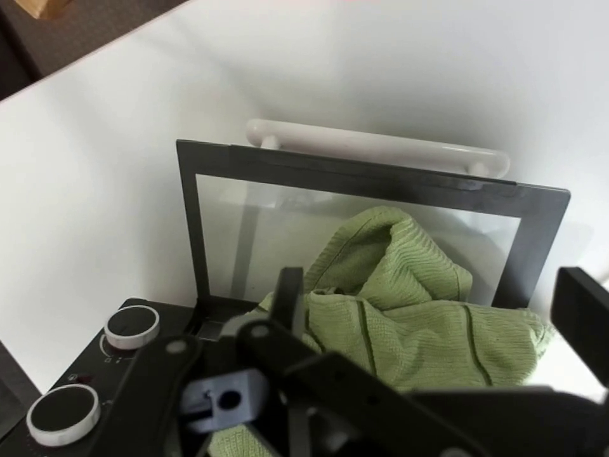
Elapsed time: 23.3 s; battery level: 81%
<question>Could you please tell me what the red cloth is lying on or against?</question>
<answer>The cloth is green, not red.</answer>
<question>what is distance of the microwave door at (372, 174) to the camera
(Unit: centimetres)</question>
<answer>32.2</answer>
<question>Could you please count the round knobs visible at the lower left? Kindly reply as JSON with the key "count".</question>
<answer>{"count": 2}</answer>
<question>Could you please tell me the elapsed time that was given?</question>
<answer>The elapsed time given is 23.3 s.</answer>
<question>distance the microwave door at (372, 174) and point (579, 65)
(Unit: centimetres)</question>
<answer>17.1</answer>
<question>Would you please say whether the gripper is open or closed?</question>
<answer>The gripper appears to be open.</answer>
